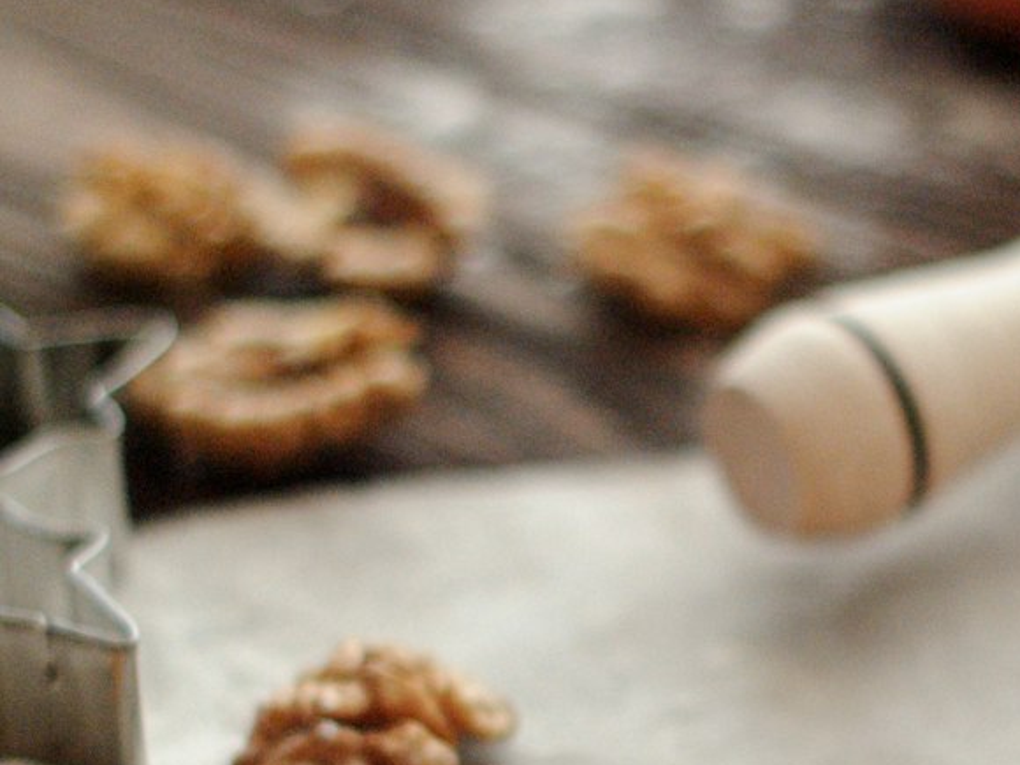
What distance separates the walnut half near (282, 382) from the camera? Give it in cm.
45.3 cm

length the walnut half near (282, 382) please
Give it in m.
0.035 m

